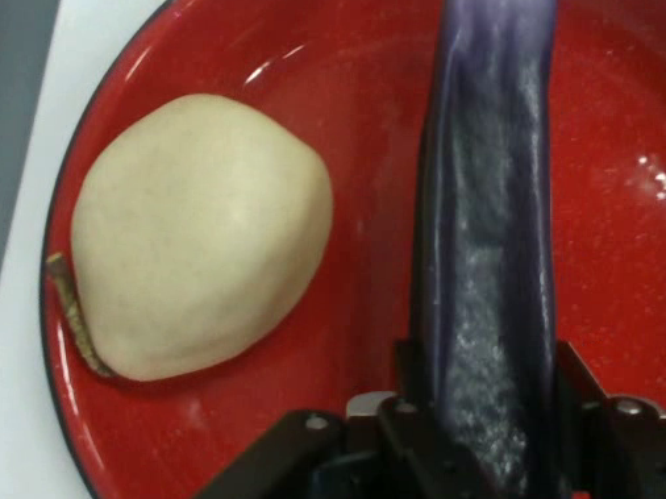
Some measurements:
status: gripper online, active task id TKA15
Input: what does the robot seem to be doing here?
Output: it looks like the gripper is picking up or placing a long purple vegetable at a red dish.
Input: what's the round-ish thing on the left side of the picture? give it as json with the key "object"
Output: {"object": "pale yellowish pear-like fruit with a stem"}
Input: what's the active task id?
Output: it's TKA15
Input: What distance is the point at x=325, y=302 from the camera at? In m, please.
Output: around 0.271 metres
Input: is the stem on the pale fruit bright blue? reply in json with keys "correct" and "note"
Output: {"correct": false, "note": "the stem is brown, not bright blue"}
